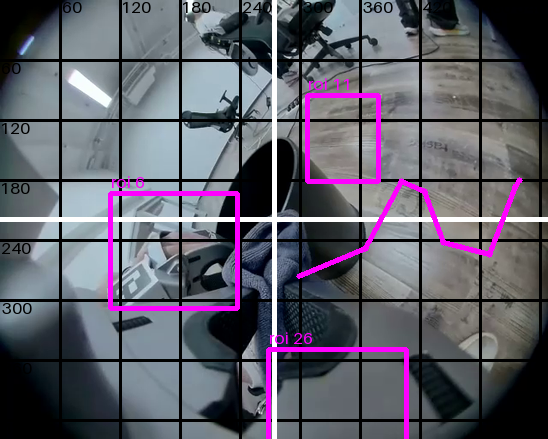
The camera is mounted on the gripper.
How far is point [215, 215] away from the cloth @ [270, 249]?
1.47 metres

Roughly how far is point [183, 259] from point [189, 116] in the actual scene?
2.28 metres

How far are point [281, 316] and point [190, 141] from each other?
3.82 metres

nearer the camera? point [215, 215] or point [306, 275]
point [306, 275]

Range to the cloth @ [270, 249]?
0.10 metres

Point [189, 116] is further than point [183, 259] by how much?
1.28 metres

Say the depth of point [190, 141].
2.62 metres

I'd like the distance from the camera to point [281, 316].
0.09 metres

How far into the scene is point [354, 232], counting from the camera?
0.23 metres

